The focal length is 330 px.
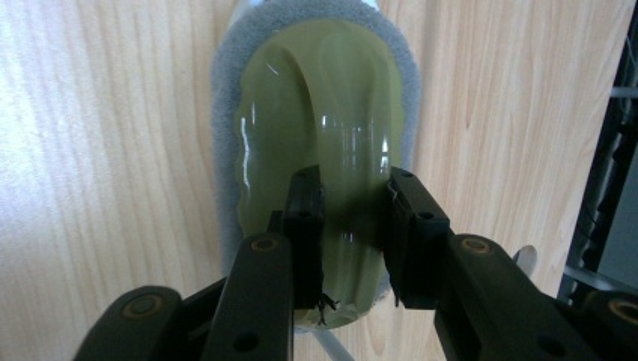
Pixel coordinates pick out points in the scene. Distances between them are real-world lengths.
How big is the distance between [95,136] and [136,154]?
0.60 inches

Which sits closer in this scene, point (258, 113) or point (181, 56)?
point (258, 113)

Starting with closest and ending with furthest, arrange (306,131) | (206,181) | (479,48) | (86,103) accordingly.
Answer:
(306,131) → (86,103) → (206,181) → (479,48)

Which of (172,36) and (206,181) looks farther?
(206,181)

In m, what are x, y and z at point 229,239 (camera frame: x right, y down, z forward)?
(-0.043, 0.029, 0.157)

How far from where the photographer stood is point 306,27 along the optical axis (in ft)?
0.323

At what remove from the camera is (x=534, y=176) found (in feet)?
0.903

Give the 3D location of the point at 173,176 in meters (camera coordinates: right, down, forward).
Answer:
(-0.063, -0.001, 0.142)

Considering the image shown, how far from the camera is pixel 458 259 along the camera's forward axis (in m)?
0.067

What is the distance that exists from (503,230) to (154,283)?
0.264 meters

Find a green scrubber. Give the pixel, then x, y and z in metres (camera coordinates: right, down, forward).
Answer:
[319,151], at (0.000, -0.008, 0.092)

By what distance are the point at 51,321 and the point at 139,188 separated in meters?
0.066

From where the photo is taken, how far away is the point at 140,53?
0.409 feet

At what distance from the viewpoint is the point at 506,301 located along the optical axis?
0.055 metres

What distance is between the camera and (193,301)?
65mm

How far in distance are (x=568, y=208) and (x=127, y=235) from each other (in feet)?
1.218

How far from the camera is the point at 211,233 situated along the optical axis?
0.157m

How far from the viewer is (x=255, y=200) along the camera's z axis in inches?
4.62
